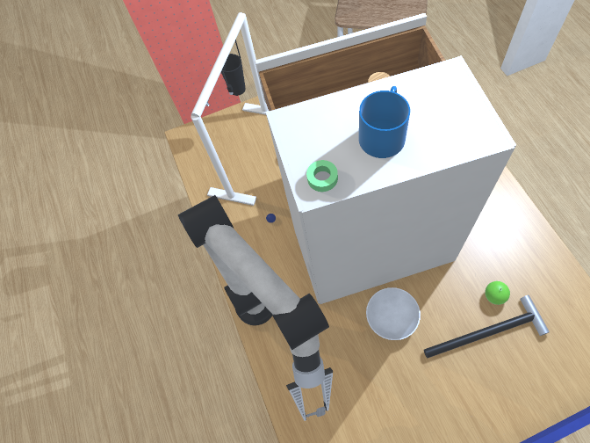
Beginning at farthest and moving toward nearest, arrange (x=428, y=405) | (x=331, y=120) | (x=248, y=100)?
1. (x=248, y=100)
2. (x=428, y=405)
3. (x=331, y=120)

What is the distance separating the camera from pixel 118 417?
206.9cm

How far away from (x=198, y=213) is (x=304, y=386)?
0.457m

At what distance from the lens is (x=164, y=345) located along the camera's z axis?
86.01 inches

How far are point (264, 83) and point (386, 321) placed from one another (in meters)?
0.727

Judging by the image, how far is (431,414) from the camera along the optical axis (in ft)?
4.050

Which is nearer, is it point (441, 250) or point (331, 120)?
point (331, 120)

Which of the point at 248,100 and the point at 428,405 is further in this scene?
the point at 248,100

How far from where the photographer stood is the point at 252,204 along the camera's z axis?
5.102 feet

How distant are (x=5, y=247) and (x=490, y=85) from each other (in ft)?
8.863

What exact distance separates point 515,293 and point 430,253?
29.6 centimetres

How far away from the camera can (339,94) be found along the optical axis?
3.245 ft

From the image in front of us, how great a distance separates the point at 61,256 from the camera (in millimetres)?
2442

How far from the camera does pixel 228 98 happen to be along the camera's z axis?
2499mm

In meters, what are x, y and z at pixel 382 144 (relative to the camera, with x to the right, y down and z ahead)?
(0.160, -0.140, 0.871)

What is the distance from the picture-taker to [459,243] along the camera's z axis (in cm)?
128.0

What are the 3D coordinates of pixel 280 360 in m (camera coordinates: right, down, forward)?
(-0.039, 0.385, 1.337)

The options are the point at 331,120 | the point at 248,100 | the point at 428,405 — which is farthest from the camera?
the point at 248,100

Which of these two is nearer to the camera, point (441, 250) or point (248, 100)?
point (441, 250)

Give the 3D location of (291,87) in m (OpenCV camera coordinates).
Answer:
(-0.006, -0.319, 1.147)

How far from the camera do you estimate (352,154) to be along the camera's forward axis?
0.921 meters

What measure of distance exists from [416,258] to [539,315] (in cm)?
37.5

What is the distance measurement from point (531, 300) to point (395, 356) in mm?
412
